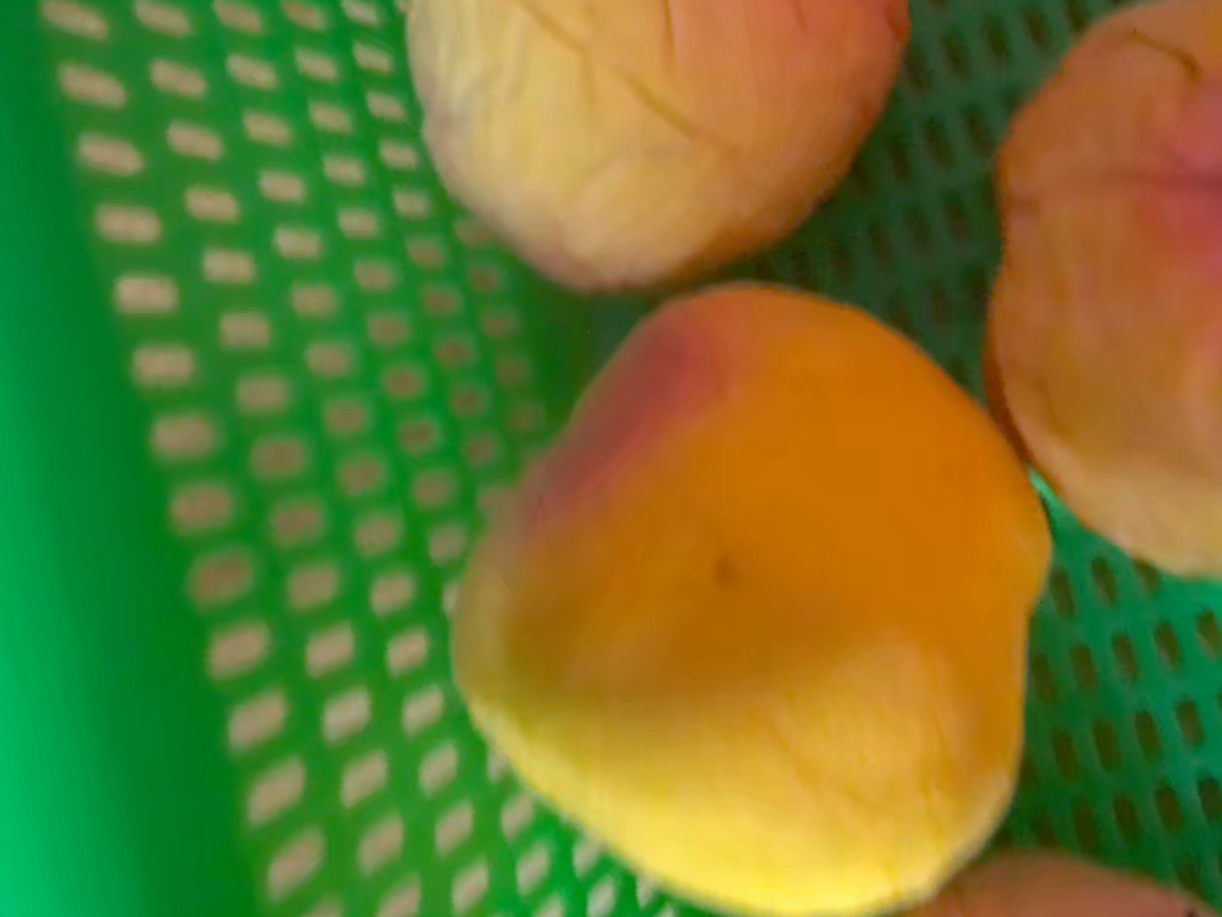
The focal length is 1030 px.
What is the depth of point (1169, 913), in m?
0.131
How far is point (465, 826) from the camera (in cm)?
13.7
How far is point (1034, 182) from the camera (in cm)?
12.2
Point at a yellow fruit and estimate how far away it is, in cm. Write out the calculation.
Location: (744, 610)
Edge pixels: (615, 853), (955, 384)
Size in the image = √((955 − 615)² + (853 − 384)²) = 579 px
Physical size ≈ 6.4 cm
Depth = focal length × physical size ÷ size in the image = 1030 × 6.4 ÷ 579 = 11.4 cm
